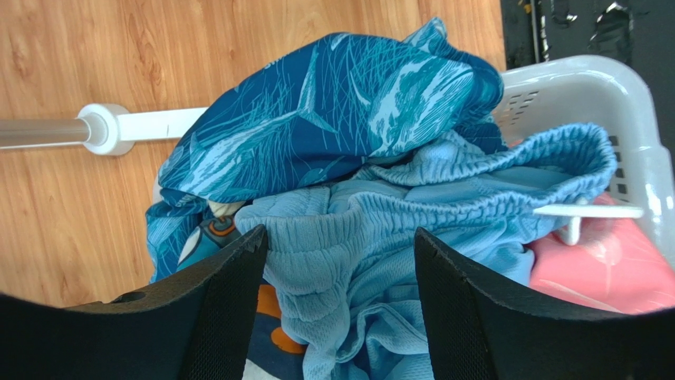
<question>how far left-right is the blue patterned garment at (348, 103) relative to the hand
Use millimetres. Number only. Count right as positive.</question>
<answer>3</answer>
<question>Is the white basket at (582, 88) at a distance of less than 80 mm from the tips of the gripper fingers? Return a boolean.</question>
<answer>False</answer>
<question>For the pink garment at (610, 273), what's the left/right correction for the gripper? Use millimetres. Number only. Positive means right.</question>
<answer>157</answer>
